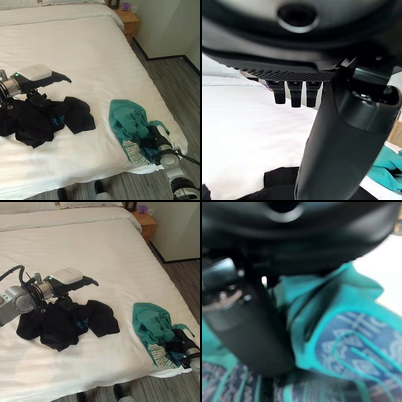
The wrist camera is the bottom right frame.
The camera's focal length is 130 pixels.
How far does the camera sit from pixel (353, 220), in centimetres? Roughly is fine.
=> approx. 5 centimetres
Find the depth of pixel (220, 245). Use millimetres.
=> approx. 55 millimetres
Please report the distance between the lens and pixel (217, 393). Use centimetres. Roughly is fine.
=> approx. 8 centimetres
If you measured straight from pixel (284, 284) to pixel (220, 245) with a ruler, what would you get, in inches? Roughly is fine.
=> approx. 2 inches
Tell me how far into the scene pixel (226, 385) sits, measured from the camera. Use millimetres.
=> approx. 87 millimetres
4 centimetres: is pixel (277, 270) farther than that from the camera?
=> yes
